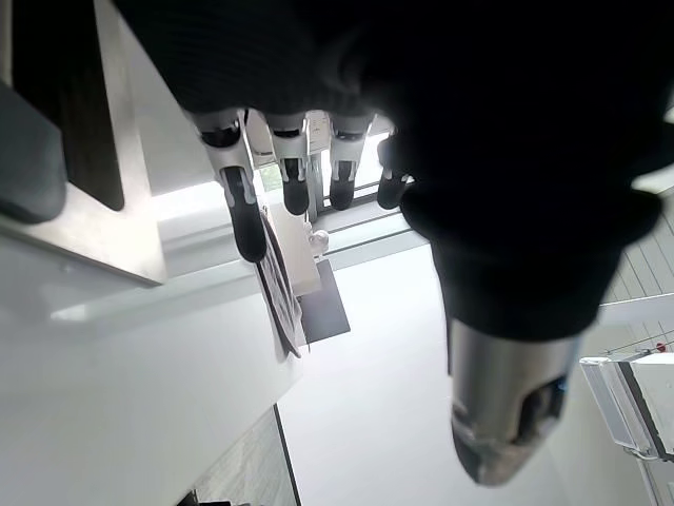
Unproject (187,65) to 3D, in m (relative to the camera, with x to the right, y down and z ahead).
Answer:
(-0.033, -0.045, 0.071)

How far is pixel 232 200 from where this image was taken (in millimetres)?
134

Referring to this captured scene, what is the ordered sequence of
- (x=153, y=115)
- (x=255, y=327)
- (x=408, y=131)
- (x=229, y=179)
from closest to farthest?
1. (x=408, y=131)
2. (x=229, y=179)
3. (x=153, y=115)
4. (x=255, y=327)

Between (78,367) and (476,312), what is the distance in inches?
3.80

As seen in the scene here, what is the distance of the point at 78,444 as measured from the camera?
0.248 feet

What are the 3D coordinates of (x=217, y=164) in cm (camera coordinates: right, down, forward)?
(-4.6, -4.0, 12.1)

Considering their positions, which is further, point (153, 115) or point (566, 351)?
point (153, 115)

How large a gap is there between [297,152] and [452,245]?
3.98 inches

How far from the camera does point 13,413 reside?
0.203ft

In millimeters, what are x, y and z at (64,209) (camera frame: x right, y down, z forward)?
(-79, -18, 94)

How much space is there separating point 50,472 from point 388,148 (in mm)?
96

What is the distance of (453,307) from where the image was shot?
7.4cm

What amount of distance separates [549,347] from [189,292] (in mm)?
163

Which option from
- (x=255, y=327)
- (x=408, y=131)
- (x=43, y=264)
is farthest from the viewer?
(x=255, y=327)

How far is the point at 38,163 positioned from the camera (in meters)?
0.085

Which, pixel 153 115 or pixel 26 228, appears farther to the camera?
pixel 153 115

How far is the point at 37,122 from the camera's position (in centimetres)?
8.4

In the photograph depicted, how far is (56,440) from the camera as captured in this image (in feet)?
0.229

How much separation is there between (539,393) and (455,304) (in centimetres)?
2.7

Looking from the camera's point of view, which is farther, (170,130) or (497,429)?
(170,130)

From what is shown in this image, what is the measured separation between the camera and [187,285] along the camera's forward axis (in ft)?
0.572

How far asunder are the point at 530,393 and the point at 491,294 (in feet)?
0.089

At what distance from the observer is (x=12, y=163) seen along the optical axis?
7.6cm
